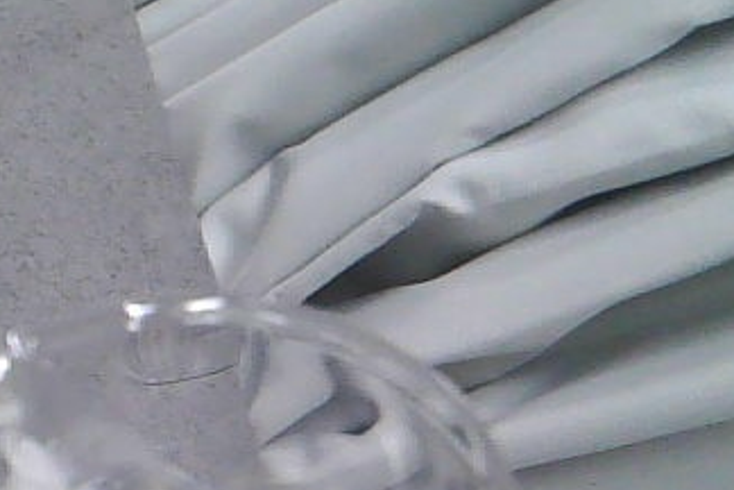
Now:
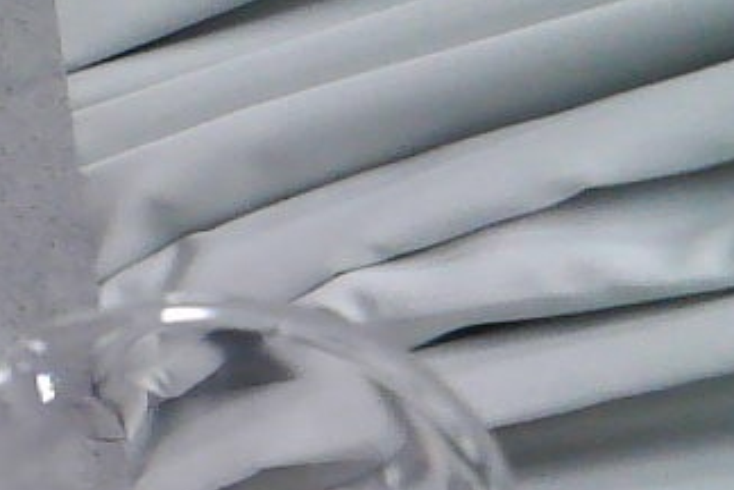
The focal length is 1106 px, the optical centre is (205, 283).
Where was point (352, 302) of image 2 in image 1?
[457, 192]
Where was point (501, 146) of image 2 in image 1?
[593, 1]
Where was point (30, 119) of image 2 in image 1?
[105, 61]
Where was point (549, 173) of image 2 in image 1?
[648, 21]
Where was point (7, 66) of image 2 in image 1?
[74, 13]
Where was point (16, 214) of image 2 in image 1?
[105, 158]
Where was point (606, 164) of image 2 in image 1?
[709, 0]
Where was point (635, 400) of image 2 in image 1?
out of view
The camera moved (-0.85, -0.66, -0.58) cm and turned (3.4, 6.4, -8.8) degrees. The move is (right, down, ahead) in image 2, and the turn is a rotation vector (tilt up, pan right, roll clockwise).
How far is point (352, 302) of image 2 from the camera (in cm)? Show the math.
Same point in image 1: (457, 192)
Lens distortion: small
With the camera's turn undone = (457, 192) rotated by (-3.4, -6.4, 8.8) degrees = (335, 288)
Shift in x = 335 − 352 = -17 px
Pixels from centre = 335 − 205 = 130 px
Depth = (focal length × move right − pixels from centre × move ahead) ÷ shift = (1106 × (-0.85) − 130 × (-0.58)) ÷ (-17) = (-940.1 − (-75.4)) ÷ (-17) = -864.7 ÷ (-17) = 50.9 cm
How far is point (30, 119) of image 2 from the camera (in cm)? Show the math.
Same point in image 1: (105, 61)
Lens distortion: small
With the camera's turn undone = (105, 61) rotated by (-3.4, -6.4, 8.8) degrees = (11, 103)
Shift in x = 11 − 30 = -19 px
Pixels from centre = 11 − 205 = -194 px
Depth = (focal length × move right − pixels from centre × move ahead) ÷ shift = (1106 × (-0.85) − (-194) × (-0.58)) ÷ (-19) = (-940.1 − 112.52) ÷ (-19) = -1052.62 ÷ (-19) = 55.4 cm
